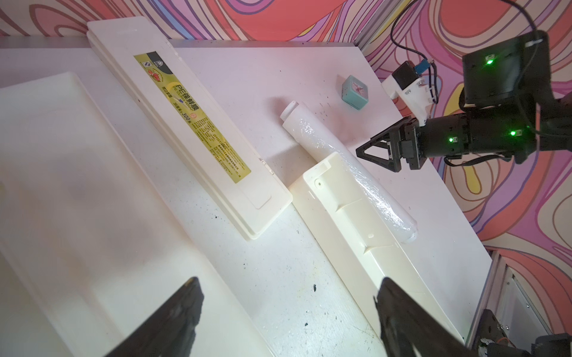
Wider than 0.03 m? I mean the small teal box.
Yes.
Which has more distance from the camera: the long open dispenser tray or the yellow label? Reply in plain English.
Of the yellow label and the long open dispenser tray, the camera is farther from the long open dispenser tray.
